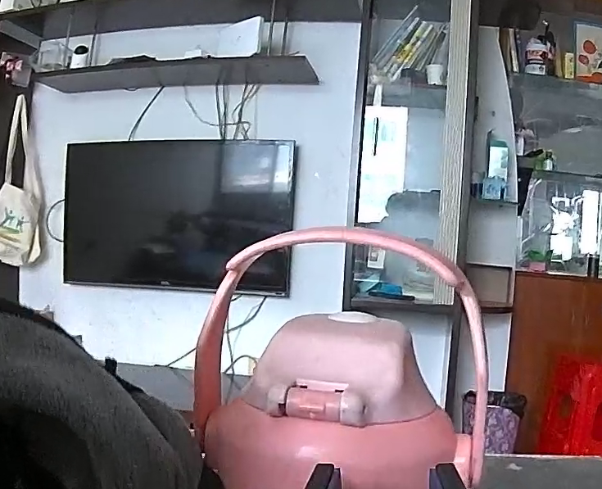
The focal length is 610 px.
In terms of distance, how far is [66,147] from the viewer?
8.896 feet

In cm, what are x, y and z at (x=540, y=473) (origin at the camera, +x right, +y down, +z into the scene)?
(24.8, 23.7, 57.4)

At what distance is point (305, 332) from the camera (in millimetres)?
213

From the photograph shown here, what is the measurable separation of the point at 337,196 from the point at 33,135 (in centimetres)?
153.4

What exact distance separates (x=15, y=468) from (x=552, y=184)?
8.834ft

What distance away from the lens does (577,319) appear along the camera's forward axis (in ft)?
7.664

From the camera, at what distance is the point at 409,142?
7.334 feet

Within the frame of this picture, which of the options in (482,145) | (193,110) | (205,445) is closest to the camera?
(205,445)

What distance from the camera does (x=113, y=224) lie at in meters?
2.671

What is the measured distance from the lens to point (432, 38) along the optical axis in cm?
220.3

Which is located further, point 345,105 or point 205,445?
point 345,105

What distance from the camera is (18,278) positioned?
9.176 feet

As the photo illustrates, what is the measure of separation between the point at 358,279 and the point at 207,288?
735 mm

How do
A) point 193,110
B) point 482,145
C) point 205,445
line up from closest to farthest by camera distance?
point 205,445 → point 482,145 → point 193,110

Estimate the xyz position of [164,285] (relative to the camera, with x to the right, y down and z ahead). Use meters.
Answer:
(-0.601, 0.168, 2.641)

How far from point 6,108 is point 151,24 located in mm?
793

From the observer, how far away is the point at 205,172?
2.605 meters

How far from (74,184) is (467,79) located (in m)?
1.759

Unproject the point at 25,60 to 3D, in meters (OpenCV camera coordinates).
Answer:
(-1.353, -0.923, 2.691)

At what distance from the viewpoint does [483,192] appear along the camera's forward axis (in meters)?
2.198

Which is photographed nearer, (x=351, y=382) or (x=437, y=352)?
(x=351, y=382)

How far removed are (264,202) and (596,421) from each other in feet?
5.228

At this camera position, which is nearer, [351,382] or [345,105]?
[351,382]
